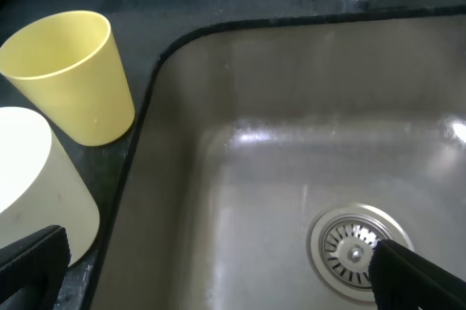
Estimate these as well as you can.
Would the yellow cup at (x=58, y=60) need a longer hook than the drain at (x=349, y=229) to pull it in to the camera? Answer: no
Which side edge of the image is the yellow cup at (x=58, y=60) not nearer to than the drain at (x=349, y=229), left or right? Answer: right
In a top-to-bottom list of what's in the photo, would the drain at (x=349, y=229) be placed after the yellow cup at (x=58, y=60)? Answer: yes
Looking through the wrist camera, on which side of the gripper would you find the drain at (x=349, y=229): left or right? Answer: right
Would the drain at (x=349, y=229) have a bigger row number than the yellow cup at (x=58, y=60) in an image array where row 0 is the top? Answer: yes
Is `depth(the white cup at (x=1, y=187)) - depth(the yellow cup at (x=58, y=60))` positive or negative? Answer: negative
